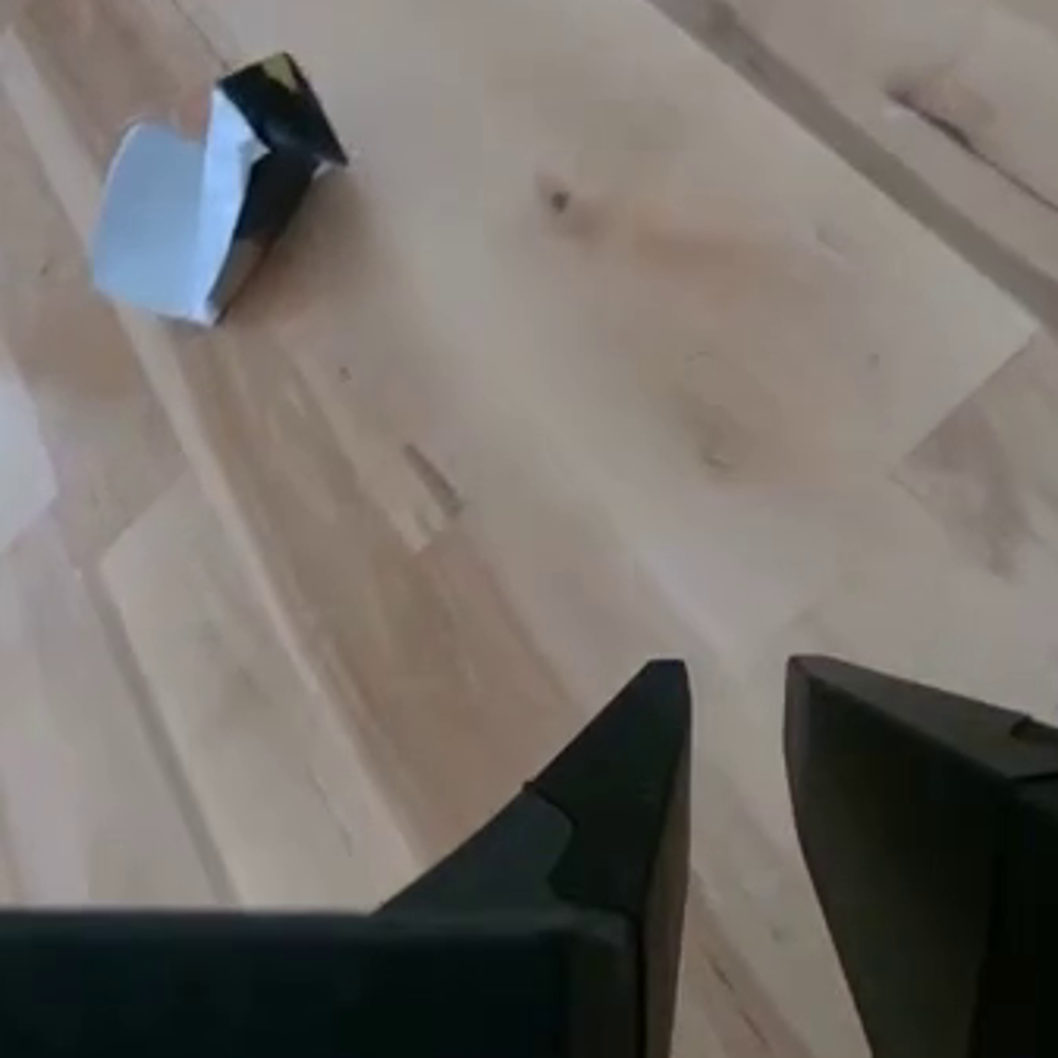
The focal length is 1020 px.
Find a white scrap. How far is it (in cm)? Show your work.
Position in the image: (208, 193)
Edges: (138, 126), (279, 241)
Apparent size = √((279 - 138)² + (241 - 126)²) = 182 px
Physical size ≈ 5.2 cm
Distance = focal length × physical size / apparent size = 1020 × 5.2 / 182 = 29.1 cm
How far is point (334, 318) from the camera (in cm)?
28.1
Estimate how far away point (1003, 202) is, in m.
0.20
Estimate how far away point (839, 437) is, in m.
0.21
